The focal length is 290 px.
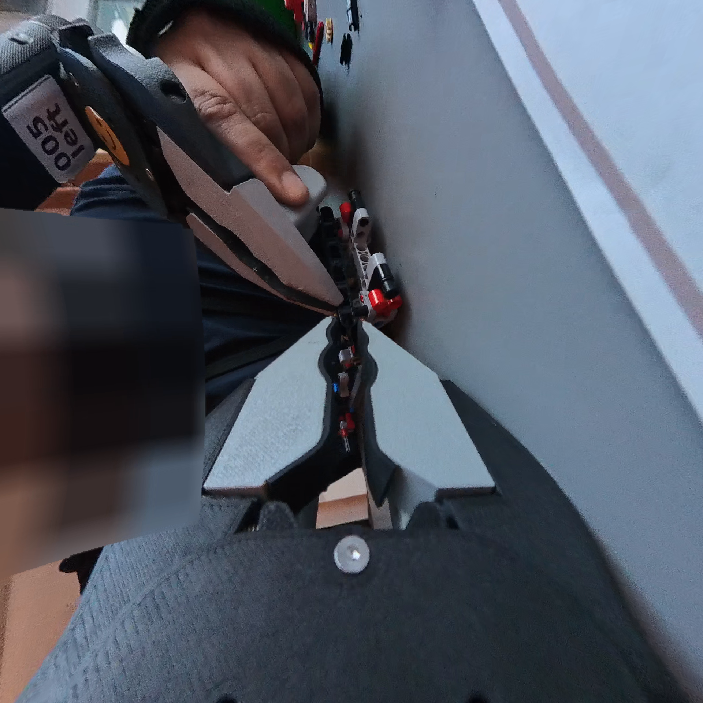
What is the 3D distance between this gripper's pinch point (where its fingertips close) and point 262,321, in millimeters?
232

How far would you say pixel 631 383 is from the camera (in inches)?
1.87

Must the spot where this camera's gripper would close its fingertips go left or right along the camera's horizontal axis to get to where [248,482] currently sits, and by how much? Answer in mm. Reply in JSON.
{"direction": "left", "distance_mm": 22}

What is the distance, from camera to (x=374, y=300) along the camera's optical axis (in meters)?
0.139

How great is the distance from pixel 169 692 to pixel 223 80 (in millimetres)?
206

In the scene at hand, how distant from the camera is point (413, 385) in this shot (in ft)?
0.306

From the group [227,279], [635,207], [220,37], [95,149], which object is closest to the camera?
[635,207]

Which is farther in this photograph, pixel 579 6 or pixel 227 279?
pixel 227 279

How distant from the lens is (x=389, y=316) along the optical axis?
0.151m

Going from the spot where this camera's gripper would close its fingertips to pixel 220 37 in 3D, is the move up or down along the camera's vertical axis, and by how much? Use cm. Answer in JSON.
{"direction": "up", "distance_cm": 13.8}

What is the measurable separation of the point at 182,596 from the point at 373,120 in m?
0.194

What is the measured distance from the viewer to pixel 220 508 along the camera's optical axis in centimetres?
6.0

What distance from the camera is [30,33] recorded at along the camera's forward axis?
5.13 inches

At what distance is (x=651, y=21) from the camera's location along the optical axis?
3.7 centimetres

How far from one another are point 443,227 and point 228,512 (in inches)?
3.94

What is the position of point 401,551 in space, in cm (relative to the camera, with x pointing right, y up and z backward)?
(0.8, -3.4, -5.0)

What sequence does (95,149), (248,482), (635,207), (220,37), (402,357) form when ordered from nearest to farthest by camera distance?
(635,207), (248,482), (402,357), (220,37), (95,149)

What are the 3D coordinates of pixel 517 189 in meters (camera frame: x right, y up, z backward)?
(0.037, 0.036, -0.065)

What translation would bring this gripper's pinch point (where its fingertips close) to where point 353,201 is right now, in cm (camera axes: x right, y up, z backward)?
(0.2, 6.7, -0.7)

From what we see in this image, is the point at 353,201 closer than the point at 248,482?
No

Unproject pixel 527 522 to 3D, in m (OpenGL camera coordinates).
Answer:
(0.035, -0.034, -0.058)

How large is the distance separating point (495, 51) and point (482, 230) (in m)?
0.038

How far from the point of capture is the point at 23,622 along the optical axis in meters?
1.742

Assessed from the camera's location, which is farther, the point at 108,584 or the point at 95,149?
the point at 95,149

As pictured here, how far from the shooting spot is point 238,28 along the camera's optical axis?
0.480 feet

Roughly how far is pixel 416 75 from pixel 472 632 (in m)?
0.150

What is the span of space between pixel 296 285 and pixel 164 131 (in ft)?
0.258
